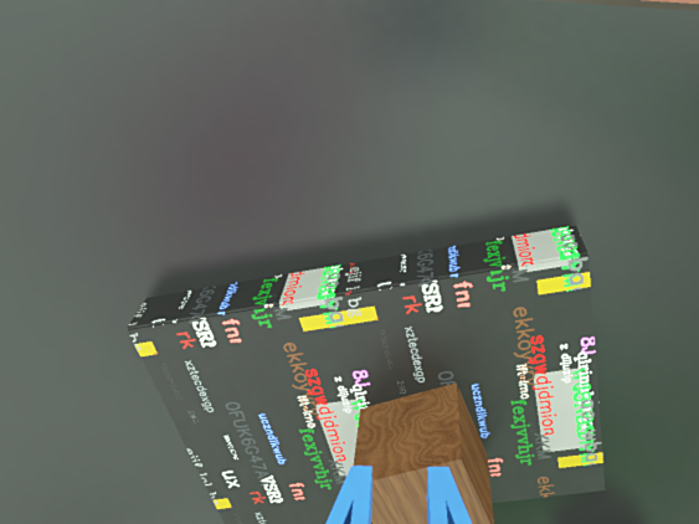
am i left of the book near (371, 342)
no

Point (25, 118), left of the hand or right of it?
Easy: left.

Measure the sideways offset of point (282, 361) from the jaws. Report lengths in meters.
0.052 m left, more or less.

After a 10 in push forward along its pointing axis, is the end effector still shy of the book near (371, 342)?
no

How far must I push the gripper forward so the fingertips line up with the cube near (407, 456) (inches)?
The cube near (407, 456) is 4.3 in ahead.

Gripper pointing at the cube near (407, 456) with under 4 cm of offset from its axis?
no

